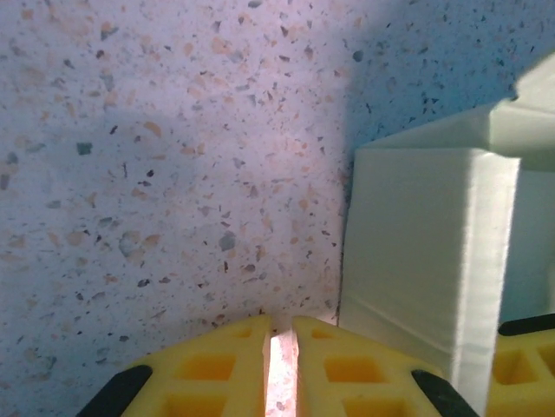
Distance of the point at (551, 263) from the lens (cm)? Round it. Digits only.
14
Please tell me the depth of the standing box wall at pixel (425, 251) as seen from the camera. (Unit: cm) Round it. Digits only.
7
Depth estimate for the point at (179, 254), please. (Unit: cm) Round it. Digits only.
8
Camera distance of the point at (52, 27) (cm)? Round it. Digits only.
7
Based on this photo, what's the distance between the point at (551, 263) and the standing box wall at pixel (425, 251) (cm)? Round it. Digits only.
11
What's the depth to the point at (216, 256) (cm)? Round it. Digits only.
9
